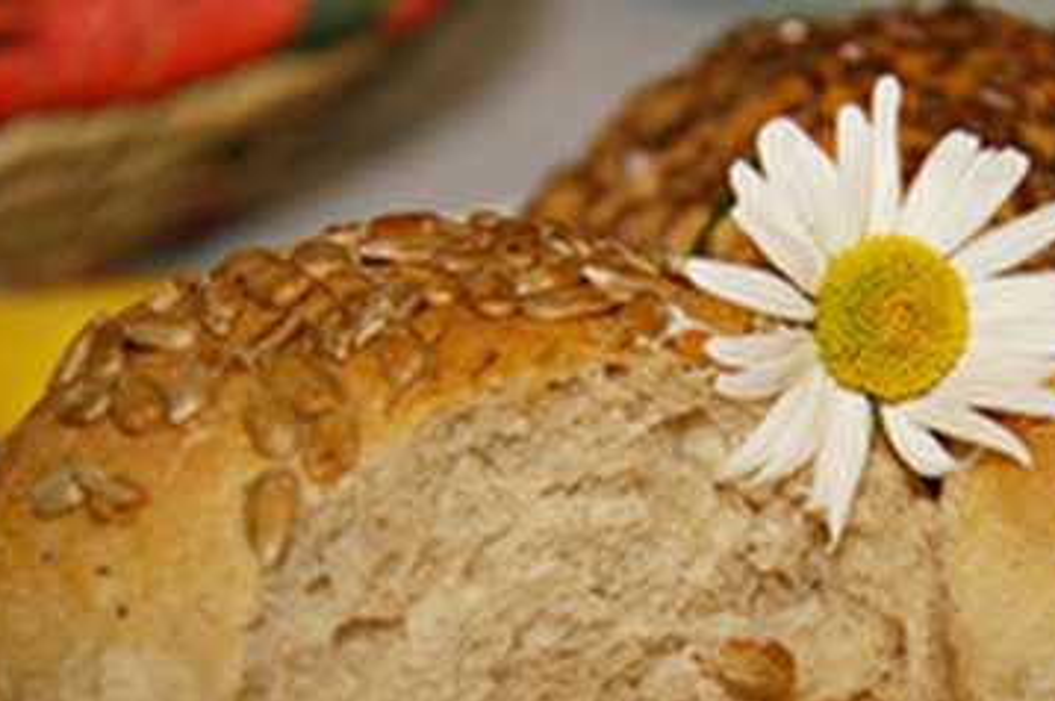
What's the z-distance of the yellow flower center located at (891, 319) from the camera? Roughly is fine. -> 12 inches.
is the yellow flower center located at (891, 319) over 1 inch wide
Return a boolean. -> False
